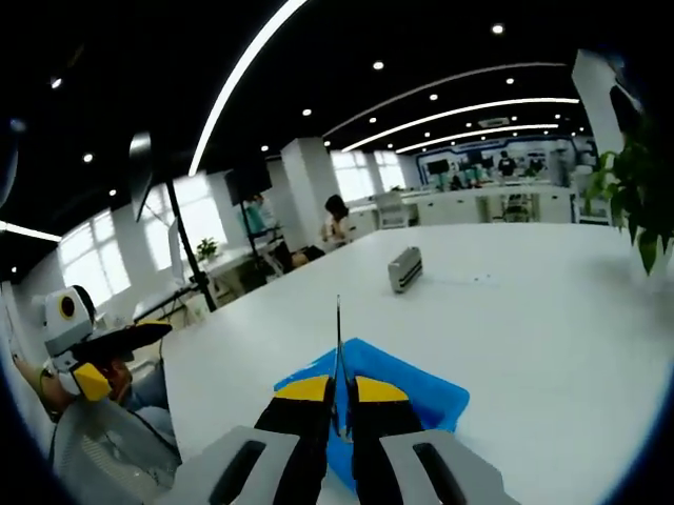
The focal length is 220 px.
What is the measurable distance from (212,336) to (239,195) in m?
1.597

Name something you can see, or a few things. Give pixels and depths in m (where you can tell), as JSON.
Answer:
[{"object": "container", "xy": [416, 395], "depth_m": 0.194}, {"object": "tweezers", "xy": [337, 352]}]

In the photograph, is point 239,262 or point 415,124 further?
point 415,124

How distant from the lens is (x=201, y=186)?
362.8 cm

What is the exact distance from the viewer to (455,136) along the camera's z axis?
4.539 metres

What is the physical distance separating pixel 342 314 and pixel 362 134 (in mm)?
5534

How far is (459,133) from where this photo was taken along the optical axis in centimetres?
443.4

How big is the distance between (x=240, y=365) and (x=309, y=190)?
13.202 feet

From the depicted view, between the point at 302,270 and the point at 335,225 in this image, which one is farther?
the point at 335,225

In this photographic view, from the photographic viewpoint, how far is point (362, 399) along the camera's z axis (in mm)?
81

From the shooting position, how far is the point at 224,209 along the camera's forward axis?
13.157 feet

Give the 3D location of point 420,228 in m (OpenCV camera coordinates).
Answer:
(0.394, -0.203, 1.019)

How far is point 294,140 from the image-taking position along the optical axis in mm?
3805

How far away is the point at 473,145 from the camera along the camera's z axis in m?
4.447

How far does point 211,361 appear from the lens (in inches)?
14.93

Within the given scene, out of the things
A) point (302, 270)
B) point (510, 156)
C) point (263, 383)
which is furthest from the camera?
point (510, 156)

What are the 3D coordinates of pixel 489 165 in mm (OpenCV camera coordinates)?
(3627, -2551, 4059)

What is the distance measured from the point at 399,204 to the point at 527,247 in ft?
8.214
